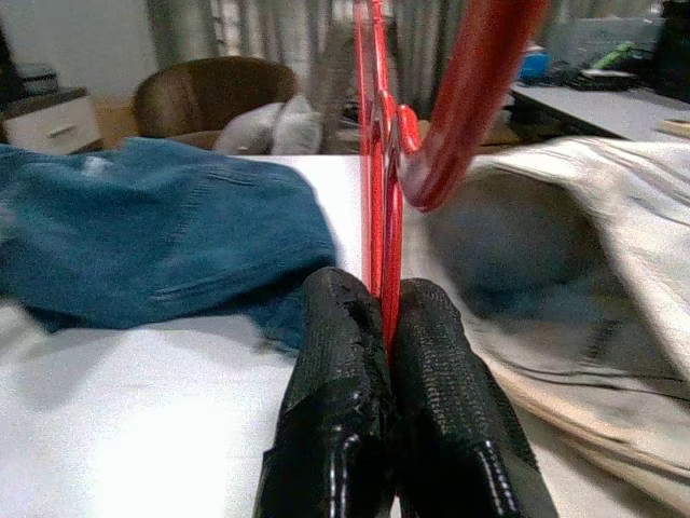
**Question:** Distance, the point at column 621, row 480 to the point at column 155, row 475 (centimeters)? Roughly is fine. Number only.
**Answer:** 22

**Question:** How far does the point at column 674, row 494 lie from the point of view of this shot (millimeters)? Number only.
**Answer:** 175

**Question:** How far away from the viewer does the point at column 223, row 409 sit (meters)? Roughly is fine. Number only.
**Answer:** 0.25

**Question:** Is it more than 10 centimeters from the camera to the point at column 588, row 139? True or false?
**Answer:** True

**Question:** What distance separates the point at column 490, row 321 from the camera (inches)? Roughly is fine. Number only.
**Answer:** 10

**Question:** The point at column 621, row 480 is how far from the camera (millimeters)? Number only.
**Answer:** 195

